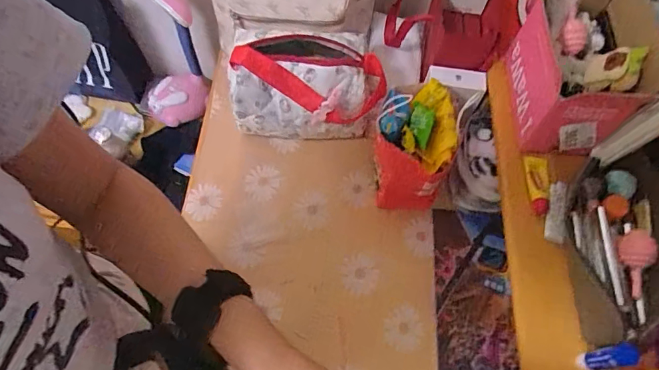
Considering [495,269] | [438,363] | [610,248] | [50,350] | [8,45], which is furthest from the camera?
[495,269]

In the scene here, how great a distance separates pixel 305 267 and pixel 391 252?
0.125m

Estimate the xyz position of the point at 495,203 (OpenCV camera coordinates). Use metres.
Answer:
(0.232, 0.026, 0.632)

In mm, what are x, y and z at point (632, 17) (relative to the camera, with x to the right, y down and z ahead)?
(355, -196, 530)

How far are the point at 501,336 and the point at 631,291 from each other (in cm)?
18.8

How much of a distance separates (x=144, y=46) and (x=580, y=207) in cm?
86.5

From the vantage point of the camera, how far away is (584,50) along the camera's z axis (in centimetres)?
53.6

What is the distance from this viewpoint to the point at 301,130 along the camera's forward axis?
2.229ft

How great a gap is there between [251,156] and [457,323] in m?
0.388

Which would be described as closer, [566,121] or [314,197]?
[566,121]

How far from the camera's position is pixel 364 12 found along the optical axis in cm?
70.3

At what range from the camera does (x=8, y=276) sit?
22.2 cm

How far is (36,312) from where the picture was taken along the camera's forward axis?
0.244m

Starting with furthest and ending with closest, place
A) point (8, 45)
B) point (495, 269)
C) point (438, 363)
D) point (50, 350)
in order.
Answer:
point (495, 269)
point (438, 363)
point (50, 350)
point (8, 45)

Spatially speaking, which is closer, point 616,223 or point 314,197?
point 616,223

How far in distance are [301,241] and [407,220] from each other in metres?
0.159

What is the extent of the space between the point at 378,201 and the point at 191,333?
40.5cm

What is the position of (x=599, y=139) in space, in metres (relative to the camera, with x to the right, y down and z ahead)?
(0.318, -0.054, 0.534)

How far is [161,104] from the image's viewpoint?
3.153 ft

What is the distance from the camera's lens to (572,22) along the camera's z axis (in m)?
0.518

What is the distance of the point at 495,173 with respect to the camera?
1.994 ft

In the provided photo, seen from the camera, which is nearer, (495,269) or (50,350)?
(50,350)

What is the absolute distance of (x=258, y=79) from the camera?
62.8 cm
